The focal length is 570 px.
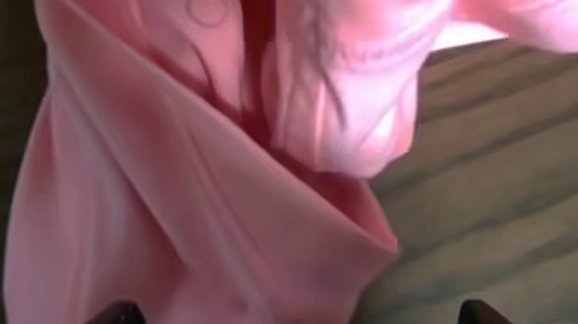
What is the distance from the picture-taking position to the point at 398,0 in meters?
0.08

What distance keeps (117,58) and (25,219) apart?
0.04 m

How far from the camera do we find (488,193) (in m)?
0.14

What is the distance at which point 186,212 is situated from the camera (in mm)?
98

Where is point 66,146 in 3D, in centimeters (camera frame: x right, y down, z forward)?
(-4.2, -0.3, 10.6)

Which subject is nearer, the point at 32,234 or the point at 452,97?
the point at 32,234

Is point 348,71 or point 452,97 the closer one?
point 348,71

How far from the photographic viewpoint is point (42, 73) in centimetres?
13.2

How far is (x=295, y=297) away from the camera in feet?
0.33

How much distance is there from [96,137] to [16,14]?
54mm

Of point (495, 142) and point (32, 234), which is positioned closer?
point (32, 234)

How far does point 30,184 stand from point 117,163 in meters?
0.02

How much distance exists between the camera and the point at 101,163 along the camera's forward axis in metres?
0.10

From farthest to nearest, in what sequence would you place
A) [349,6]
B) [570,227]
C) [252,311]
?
[570,227], [252,311], [349,6]

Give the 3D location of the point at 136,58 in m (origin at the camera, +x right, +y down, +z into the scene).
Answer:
(-0.026, -0.018, 0.095)

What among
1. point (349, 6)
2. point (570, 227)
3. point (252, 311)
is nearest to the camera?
point (349, 6)

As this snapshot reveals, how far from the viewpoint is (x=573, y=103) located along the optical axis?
5.75 inches

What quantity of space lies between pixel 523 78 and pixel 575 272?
50 millimetres

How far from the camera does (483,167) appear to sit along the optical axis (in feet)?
0.46

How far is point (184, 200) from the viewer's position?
0.321 feet

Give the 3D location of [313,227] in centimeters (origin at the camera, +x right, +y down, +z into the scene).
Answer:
(0.4, 1.1, 9.5)

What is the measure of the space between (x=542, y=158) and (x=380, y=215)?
0.05 meters
